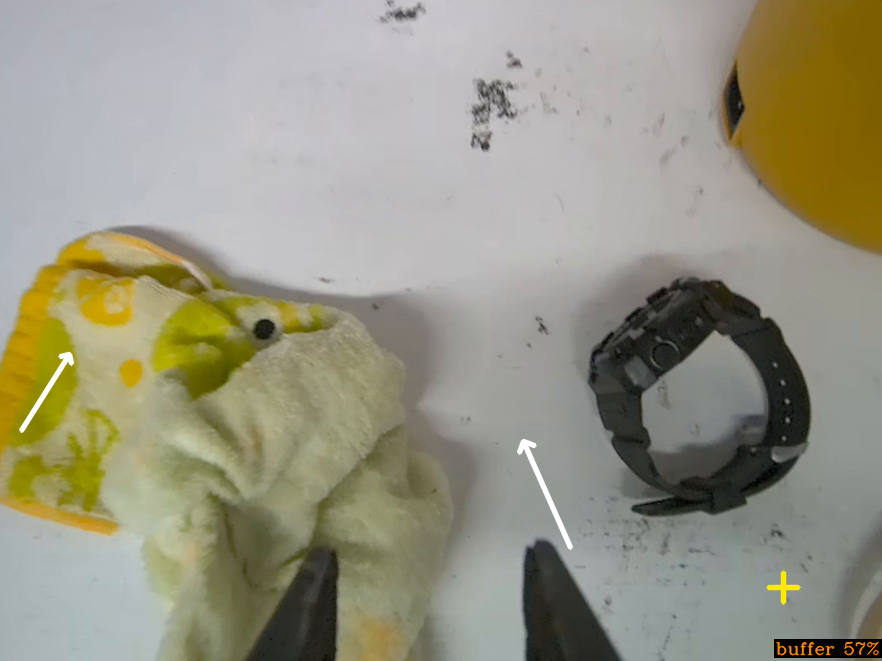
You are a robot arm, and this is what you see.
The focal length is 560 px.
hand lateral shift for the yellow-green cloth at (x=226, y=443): 6.7 centimetres to the left
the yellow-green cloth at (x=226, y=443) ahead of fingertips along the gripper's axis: 7.0 centimetres
